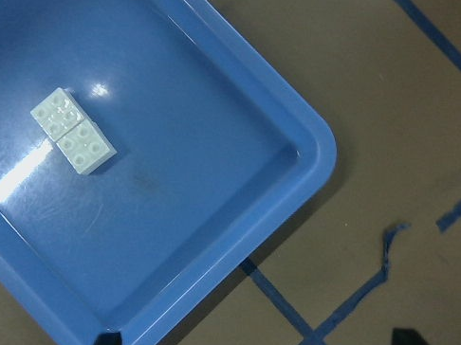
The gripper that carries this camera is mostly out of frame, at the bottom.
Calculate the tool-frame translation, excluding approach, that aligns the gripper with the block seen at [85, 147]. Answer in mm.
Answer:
left 121 mm, then up 63 mm
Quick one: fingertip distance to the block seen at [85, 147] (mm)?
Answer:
about 240 mm
